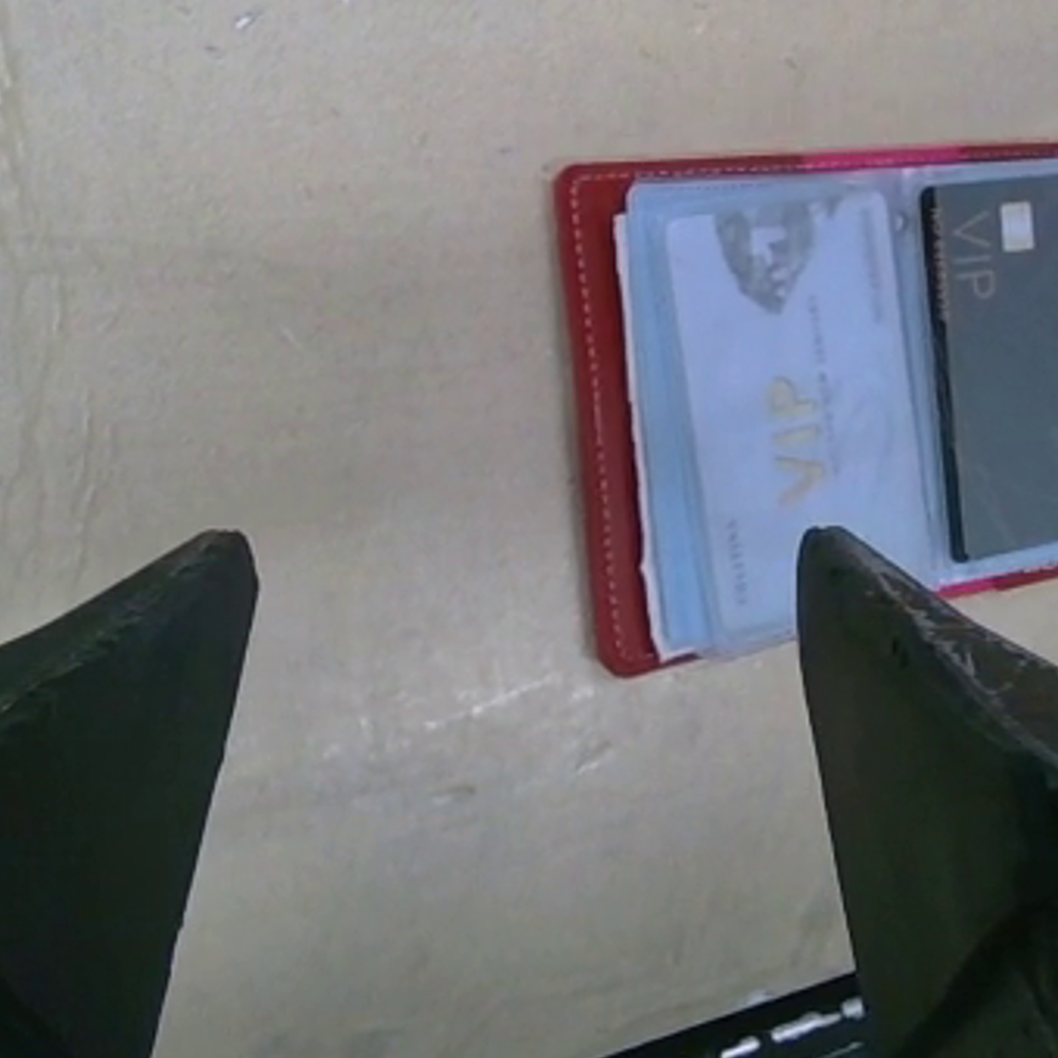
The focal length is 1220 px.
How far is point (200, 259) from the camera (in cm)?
21.8
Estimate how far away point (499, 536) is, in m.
0.241
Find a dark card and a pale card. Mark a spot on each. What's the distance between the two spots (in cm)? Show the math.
Dark card: pixel (1028, 359), depth ≈ 28.0 cm
Pale card: pixel (776, 412), depth ≈ 25.5 cm
Gap in the image plane ≈ 6.3 cm
Depth gap = 28.0 - 25.5 = 2.5 cm
Total distance = √(gap in the image plane² + depth gap²) = √(6.3² + 2.5²) = 6.8 cm
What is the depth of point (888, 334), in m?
0.266
